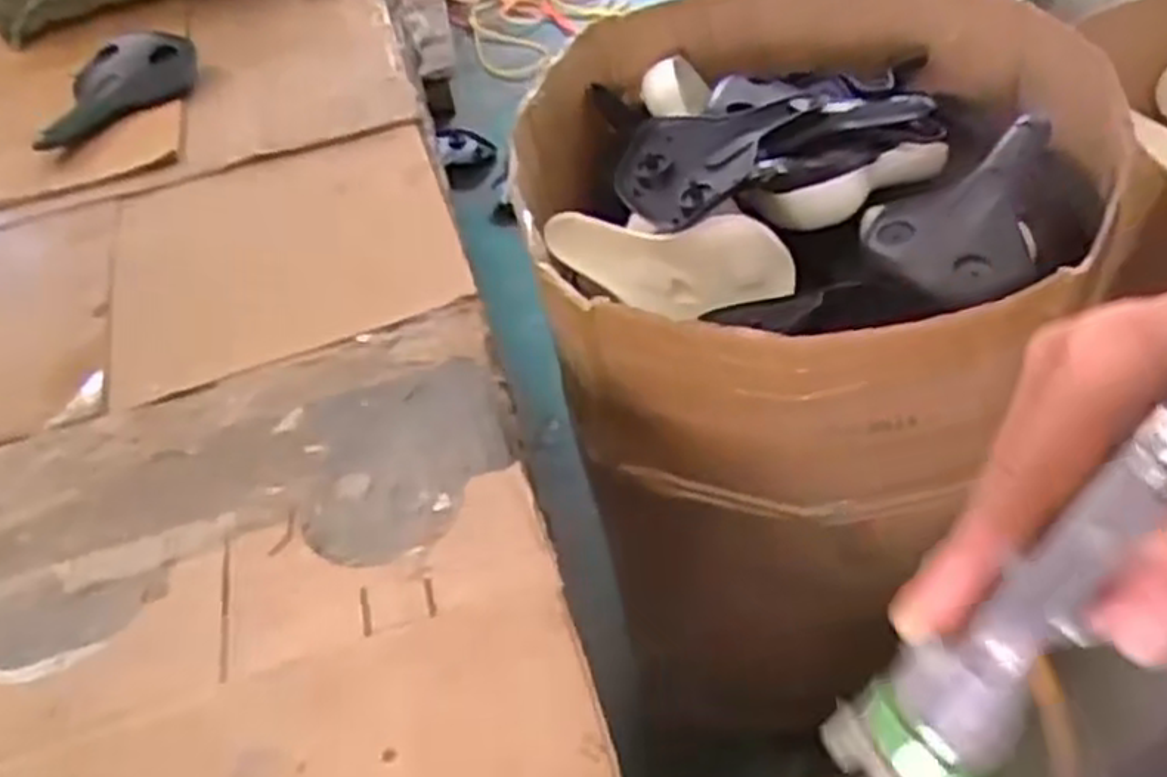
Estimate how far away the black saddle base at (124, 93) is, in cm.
135.0
